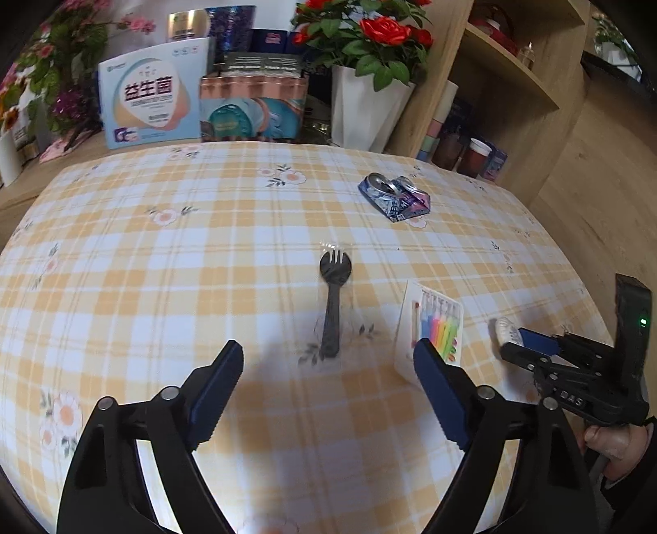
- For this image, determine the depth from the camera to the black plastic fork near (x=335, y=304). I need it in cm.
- 21.1 cm.
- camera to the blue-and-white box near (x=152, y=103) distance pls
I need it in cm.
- 34.6 cm.
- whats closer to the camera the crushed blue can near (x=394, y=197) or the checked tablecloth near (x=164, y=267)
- The checked tablecloth.
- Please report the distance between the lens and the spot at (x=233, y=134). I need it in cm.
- 39.9 cm.
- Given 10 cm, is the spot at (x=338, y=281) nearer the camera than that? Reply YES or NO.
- NO.
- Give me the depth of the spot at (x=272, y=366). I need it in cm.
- 16.7 cm.
